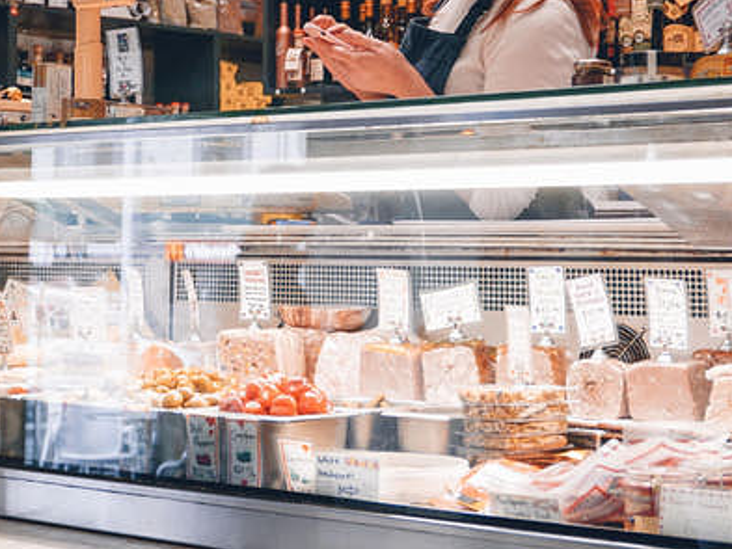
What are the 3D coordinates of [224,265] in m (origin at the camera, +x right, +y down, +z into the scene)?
(-0.29, -0.02, 2.35)

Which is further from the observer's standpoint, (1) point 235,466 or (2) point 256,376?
(2) point 256,376

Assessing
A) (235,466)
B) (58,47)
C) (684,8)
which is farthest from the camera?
(58,47)

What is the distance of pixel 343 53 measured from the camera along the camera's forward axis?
85.9 inches

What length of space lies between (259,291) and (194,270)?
0.14m

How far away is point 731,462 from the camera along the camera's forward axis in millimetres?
1654

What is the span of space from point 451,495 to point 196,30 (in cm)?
506

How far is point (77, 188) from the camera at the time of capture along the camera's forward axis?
2.04m

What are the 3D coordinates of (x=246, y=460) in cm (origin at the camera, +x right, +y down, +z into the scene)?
(-19, 29, 181)

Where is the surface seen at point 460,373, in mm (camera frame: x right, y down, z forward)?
(175, 183, 2163)

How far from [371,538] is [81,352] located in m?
0.87

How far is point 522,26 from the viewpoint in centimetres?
235

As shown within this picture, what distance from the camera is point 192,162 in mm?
1875

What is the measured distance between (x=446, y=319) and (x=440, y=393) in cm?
14

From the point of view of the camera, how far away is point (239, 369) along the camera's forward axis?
2.37m

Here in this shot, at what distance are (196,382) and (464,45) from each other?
93cm

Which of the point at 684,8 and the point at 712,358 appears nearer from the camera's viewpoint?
the point at 712,358

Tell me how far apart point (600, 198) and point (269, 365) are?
83 centimetres

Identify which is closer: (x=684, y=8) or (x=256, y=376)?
(x=256, y=376)

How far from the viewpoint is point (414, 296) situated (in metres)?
2.25

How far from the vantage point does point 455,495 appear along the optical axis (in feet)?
5.56

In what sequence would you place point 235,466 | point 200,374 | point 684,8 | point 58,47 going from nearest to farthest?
point 235,466 < point 200,374 < point 684,8 < point 58,47

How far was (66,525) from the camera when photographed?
1847 millimetres
